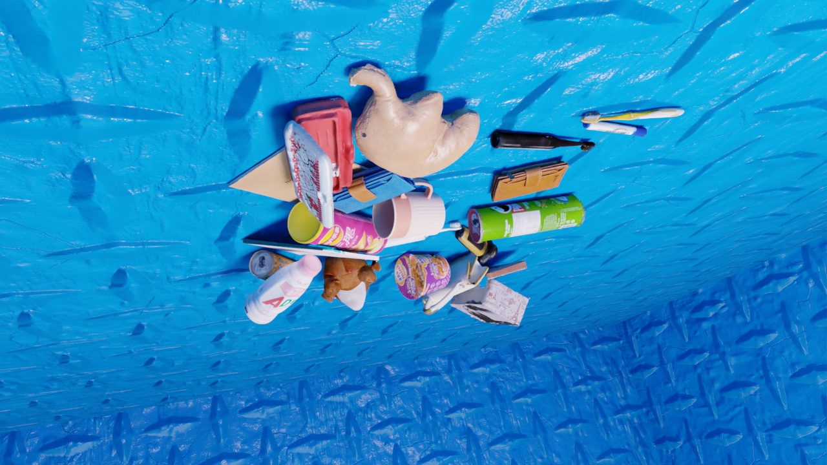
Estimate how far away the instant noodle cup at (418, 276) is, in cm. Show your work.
Edges: (394, 275), (450, 275)
True size ~ 13.5 cm
Size in the image = 450 - 394 = 56 px
Focal length ~ 590 px
Depth = focal length * true size / size in the image = 590 * 13.5 / 56 = 142.2 cm
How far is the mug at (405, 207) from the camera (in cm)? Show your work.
Edges: (372, 208), (445, 208)
True size ~ 12.8 cm
Size in the image = 445 - 372 = 73 px
Depth = focal length * true size / size in the image = 590 * 12.8 / 73 = 103.5 cm
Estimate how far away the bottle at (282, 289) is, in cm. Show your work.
Edges: (249, 320), (317, 257)
True size ~ 17.7 cm
Size in the image = sqrt((317 - 249)**2 + (320 - 257)**2) = 93 px
Depth = focal length * true size / size in the image = 590 * 17.7 / 93 = 112.3 cm
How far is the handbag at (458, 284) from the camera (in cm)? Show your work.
Edges: (423, 307), (488, 267)
True size ~ 19.0 cm
Size in the image = sqrt((488 - 423)**2 + (307 - 267)**2) = 76 px
Depth = focal length * true size / size in the image = 590 * 19.0 / 76 = 147.5 cm
